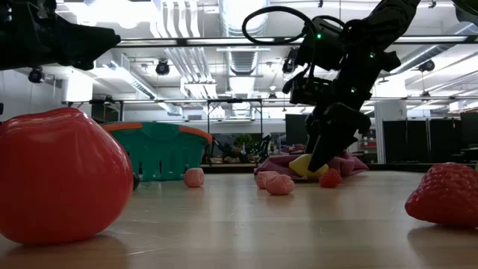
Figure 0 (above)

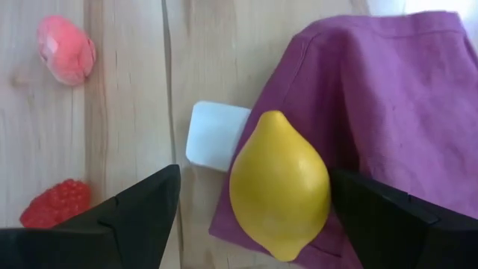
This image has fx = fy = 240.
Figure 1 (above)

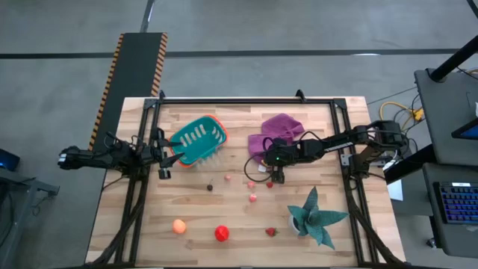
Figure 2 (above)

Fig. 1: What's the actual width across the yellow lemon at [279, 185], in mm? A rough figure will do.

Something like 46 millimeters.

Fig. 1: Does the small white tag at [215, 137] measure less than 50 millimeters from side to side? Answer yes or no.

Yes.

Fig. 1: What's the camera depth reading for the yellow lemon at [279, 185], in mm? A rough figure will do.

Roughly 92 millimeters from the viewpoint.

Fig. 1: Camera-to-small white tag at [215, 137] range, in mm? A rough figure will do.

129 millimeters.

